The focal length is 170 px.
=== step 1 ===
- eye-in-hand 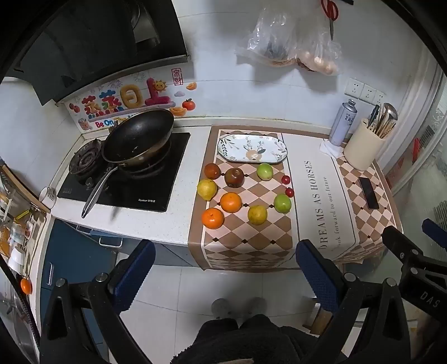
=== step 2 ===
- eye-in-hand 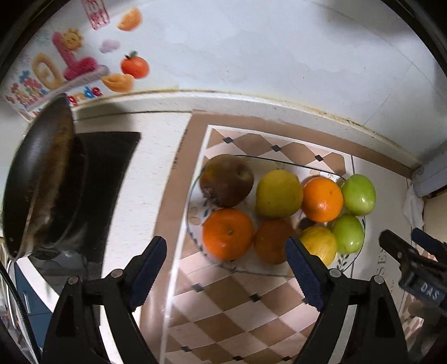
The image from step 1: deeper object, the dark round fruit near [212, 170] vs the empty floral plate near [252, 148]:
the empty floral plate
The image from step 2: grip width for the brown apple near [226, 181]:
0.07 metres
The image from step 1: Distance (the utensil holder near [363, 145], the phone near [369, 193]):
0.20 metres
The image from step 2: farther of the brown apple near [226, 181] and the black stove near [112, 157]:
the black stove
